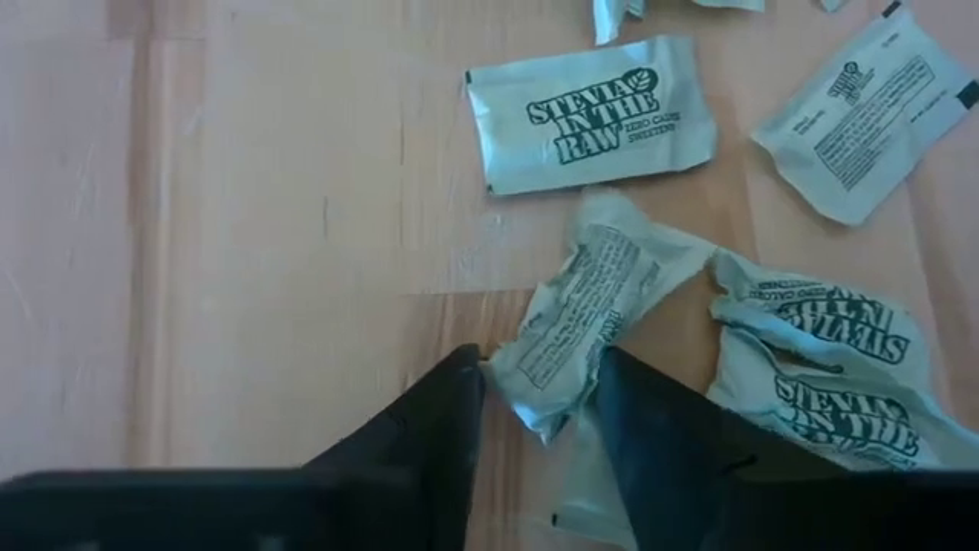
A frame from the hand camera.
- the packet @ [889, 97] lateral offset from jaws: 9.3 centimeters right
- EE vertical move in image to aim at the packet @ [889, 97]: Up
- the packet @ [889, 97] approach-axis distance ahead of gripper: 4.0 centimeters
